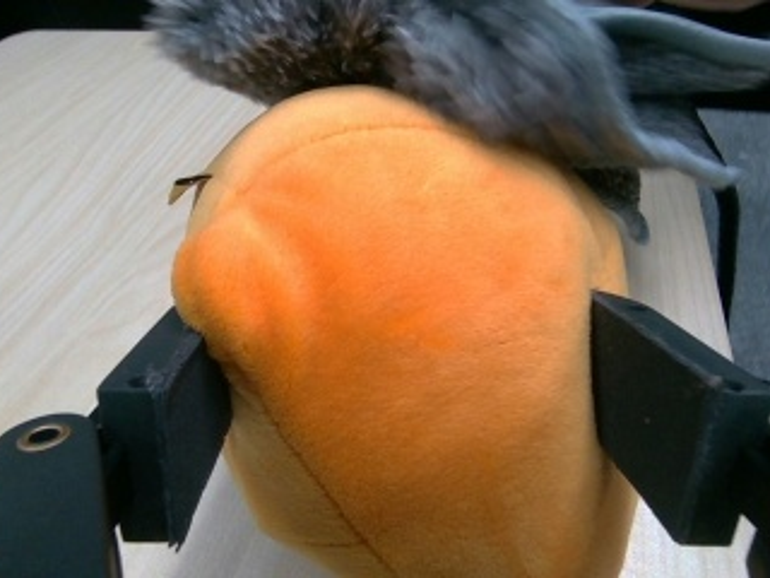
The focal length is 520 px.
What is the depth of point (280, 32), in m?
0.11
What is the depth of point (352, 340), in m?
0.08
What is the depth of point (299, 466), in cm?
8.1
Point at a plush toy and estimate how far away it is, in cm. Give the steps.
Pixel: (415, 314)
Endpoints: (200, 332), (588, 332)
Size in the image = 588 − 200 = 388 px
Actual size ≈ 6.3 cm
Depth = focal length × actual size / size in the image = 520 × 6.3 / 388 = 8.4 cm
